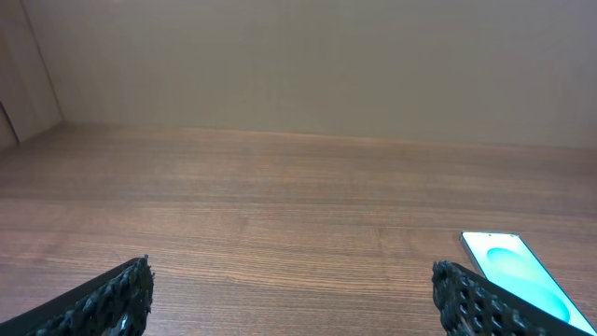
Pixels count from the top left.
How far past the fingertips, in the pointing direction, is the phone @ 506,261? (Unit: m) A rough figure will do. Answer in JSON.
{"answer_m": 0.18}

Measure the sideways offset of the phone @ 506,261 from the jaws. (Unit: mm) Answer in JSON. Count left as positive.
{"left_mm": -228}

